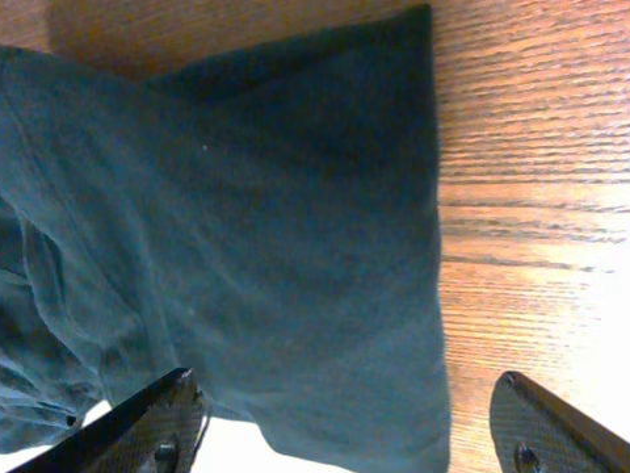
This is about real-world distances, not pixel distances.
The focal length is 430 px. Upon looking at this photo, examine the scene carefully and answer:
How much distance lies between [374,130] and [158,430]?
0.101 metres

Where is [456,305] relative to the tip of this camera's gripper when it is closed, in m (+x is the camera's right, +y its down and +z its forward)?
(0.044, -0.010, 0.056)

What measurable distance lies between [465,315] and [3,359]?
0.777 ft

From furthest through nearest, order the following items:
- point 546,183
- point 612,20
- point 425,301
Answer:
1. point 425,301
2. point 546,183
3. point 612,20

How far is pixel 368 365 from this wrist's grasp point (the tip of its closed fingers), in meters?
0.080

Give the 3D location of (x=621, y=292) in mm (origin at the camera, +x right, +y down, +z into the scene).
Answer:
(93, 17, 122)

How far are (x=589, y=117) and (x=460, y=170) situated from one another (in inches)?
1.48

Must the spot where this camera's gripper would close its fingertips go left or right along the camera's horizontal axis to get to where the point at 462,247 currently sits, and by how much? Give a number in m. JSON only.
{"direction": "right", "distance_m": 0.043}

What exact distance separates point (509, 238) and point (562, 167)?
2.7cm

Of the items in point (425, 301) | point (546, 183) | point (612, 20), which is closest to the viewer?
point (612, 20)

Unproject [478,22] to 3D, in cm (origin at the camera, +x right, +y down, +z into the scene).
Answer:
(4.4, -5.8, 11.2)

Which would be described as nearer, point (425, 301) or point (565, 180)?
point (565, 180)

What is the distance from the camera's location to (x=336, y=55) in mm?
130

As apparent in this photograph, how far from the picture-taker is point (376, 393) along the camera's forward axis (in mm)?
176

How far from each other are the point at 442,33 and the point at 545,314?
0.095 m

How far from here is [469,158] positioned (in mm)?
128

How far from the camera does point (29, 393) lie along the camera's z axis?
24.6 cm

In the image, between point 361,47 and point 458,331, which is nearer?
point 361,47

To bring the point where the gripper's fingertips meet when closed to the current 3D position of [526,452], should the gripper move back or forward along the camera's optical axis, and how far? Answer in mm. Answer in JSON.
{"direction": "back", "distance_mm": 18}

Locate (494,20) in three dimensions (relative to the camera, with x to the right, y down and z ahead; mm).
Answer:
(48, -58, 110)

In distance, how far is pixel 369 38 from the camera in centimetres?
12.4

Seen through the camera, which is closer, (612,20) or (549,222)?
(612,20)

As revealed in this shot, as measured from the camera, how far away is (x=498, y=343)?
5.88 inches

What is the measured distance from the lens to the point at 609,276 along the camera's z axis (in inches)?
4.82

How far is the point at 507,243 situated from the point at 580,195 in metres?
0.026

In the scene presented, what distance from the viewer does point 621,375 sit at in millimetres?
133

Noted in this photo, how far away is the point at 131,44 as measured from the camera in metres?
0.169
